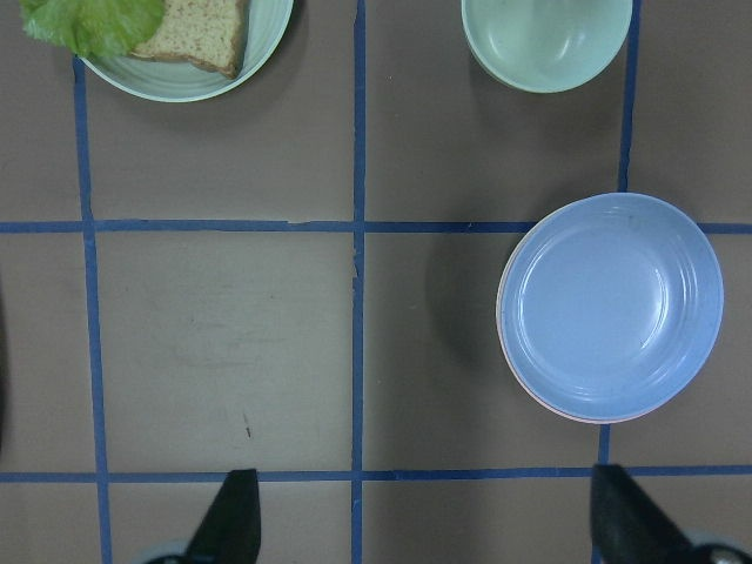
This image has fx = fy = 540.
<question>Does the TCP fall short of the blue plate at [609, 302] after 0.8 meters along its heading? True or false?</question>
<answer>false</answer>
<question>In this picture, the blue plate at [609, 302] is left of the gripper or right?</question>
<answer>I'm going with right.</answer>
